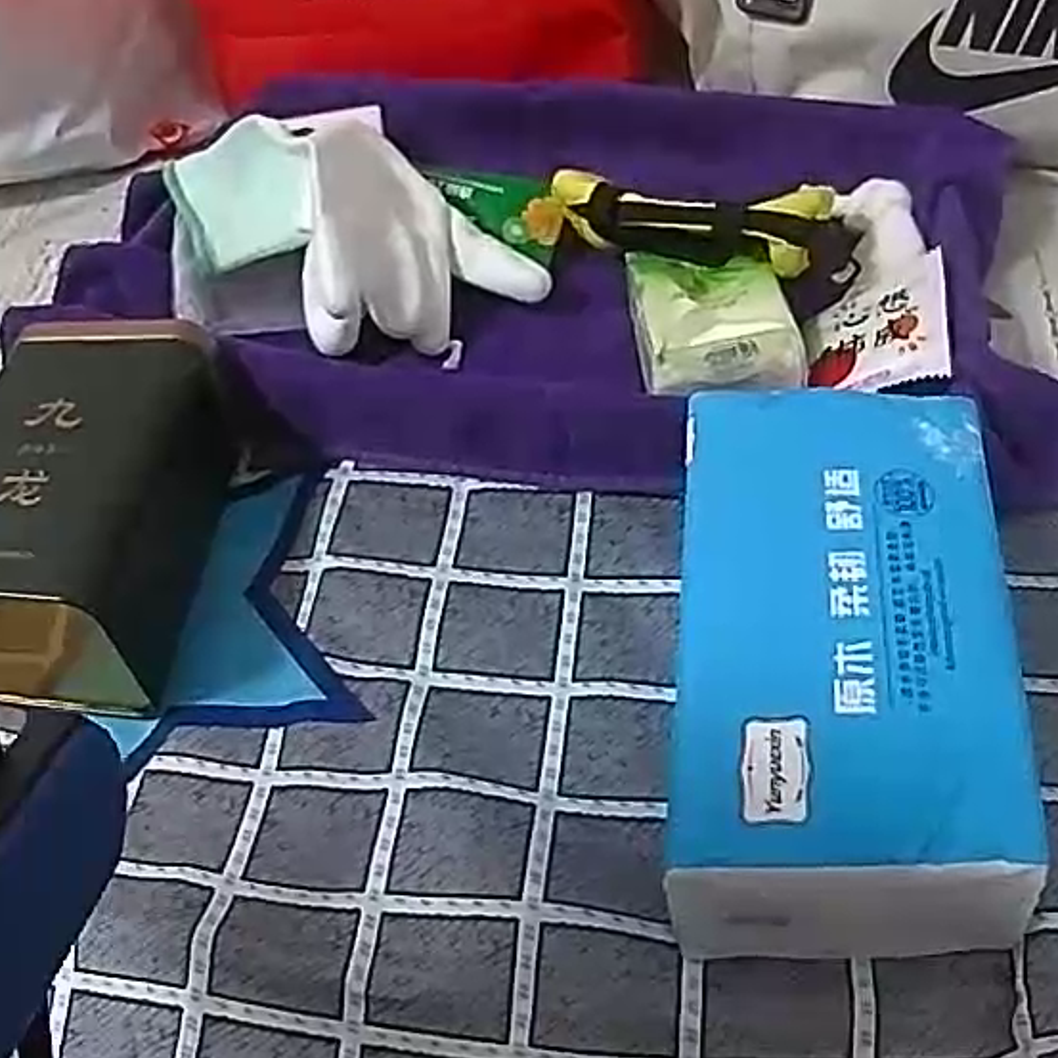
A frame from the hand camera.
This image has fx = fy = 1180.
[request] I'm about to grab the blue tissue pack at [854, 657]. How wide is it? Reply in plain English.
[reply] Measured across, the blue tissue pack at [854, 657] comes to 3.4 inches.
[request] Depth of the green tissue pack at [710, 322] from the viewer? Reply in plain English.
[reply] Judging by eye, the green tissue pack at [710, 322] is 16.3 inches from the camera.
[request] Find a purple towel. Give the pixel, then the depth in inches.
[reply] [605, 408], 14.9 inches
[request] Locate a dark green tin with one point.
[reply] [79, 523]
